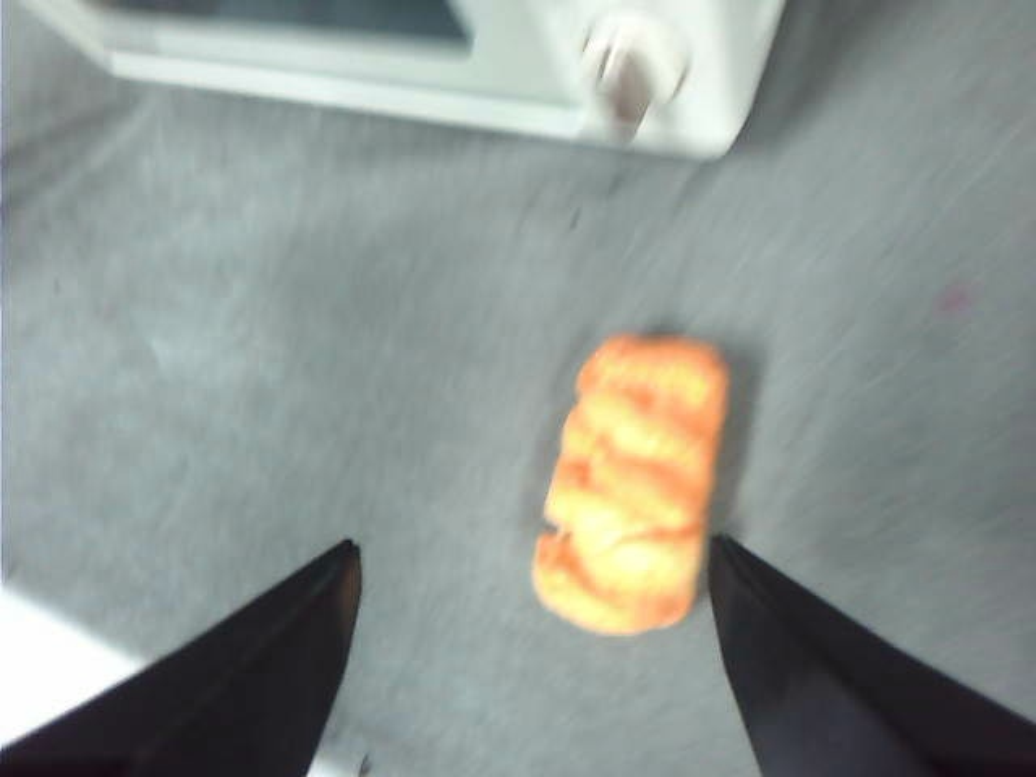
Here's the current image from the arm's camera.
[request] Could you tell me the width of the bread in centimetres?
[reply] 5.6 cm
[request] What is the real-world size of the bread at its longest in centimetres?
[reply] 10.8 cm
[request] what depth is the bread at
Use centimetres.
[reply] 24.7 cm
